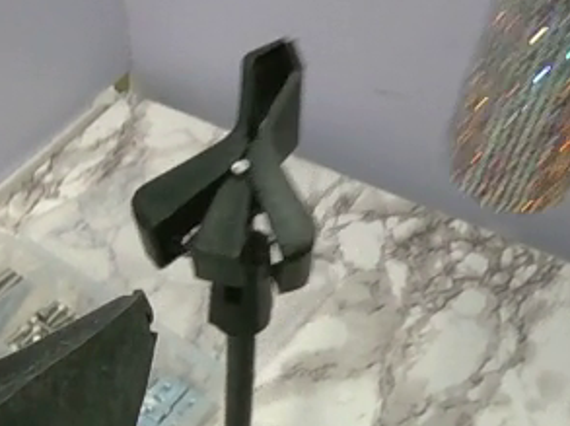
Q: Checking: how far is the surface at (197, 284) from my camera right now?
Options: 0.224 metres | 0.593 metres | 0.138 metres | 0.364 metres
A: 0.593 metres
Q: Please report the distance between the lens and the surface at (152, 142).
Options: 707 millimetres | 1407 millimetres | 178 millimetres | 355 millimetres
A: 707 millimetres
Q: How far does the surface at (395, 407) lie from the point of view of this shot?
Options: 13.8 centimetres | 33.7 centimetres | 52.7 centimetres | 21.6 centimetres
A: 52.7 centimetres
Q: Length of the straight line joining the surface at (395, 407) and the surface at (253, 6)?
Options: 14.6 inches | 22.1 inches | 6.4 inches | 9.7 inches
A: 14.6 inches
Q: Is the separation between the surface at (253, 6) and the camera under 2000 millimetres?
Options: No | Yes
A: Yes
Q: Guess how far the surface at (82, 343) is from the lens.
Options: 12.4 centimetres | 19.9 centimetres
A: 12.4 centimetres
